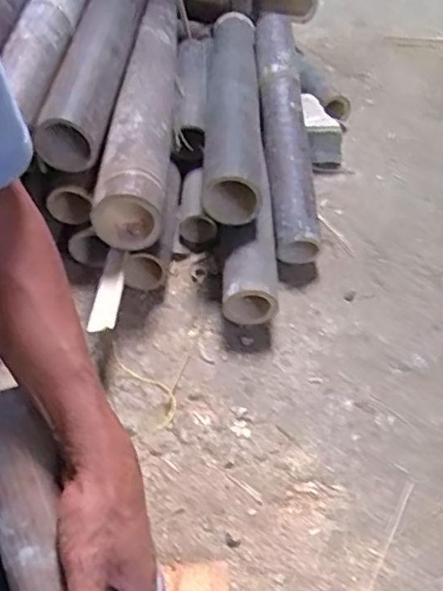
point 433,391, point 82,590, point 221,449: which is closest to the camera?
point 82,590

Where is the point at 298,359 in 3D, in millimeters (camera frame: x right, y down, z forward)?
(93, 77, 725)

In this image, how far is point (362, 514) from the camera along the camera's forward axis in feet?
1.973

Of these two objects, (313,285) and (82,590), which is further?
(313,285)

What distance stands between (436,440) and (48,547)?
0.442 metres

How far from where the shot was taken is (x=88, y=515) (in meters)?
0.388

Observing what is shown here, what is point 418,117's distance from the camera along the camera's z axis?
3.544 feet

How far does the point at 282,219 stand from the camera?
31.04 inches

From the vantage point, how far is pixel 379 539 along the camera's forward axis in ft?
1.918

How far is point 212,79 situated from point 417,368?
0.510 m

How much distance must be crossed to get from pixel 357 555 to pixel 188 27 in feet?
2.968

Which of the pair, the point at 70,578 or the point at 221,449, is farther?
the point at 221,449

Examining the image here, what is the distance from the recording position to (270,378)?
706mm

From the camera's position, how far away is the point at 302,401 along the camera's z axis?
0.688 meters

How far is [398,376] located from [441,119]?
0.596m

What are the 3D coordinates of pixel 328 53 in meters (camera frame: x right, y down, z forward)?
(0.219, -0.490, 1.243)

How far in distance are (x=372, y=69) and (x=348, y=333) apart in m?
0.659

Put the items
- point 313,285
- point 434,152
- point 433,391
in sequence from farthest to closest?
point 434,152
point 313,285
point 433,391

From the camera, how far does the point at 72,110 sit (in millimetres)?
719

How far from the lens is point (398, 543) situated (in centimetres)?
58.2

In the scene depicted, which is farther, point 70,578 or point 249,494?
point 249,494

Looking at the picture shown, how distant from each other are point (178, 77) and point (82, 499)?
0.707 meters

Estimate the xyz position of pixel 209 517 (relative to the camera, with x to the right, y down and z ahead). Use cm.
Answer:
(-1.2, 21.9, 59.3)
